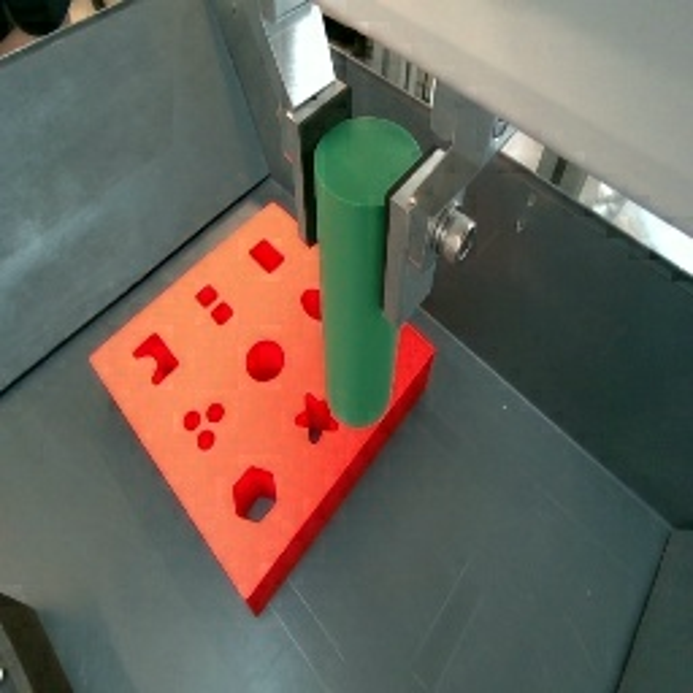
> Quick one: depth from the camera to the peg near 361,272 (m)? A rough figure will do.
about 0.13 m
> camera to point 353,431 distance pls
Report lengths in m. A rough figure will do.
about 0.35 m
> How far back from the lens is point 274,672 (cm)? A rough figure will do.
about 32 cm
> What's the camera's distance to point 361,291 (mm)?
about 135 mm
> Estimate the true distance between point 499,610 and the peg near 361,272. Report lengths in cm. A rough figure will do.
about 30 cm
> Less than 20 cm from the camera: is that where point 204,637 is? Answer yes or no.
no
